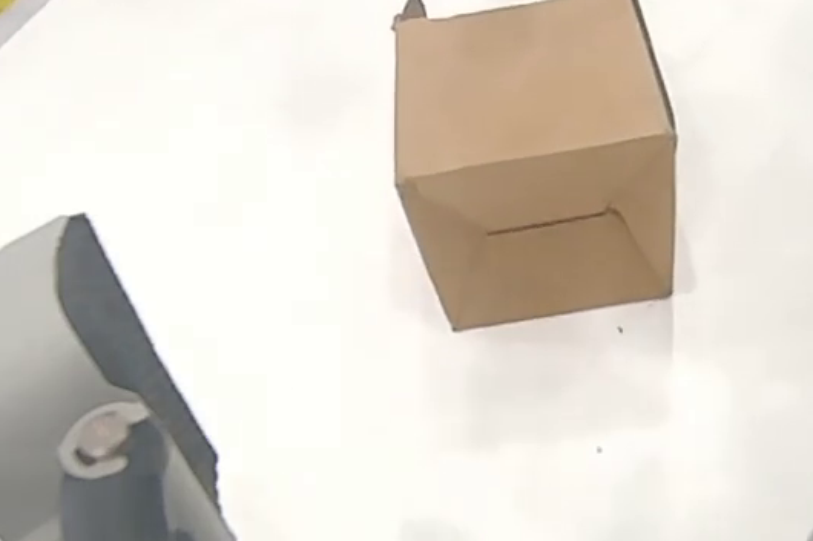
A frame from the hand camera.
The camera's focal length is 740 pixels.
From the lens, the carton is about 204 mm away.
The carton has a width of 79 mm.
